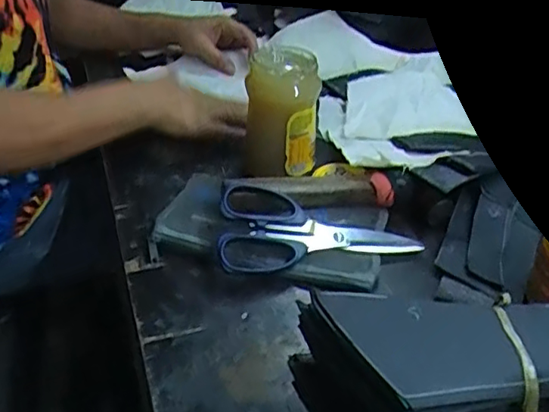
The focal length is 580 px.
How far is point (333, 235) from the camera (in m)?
0.506
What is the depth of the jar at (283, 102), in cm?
58.4
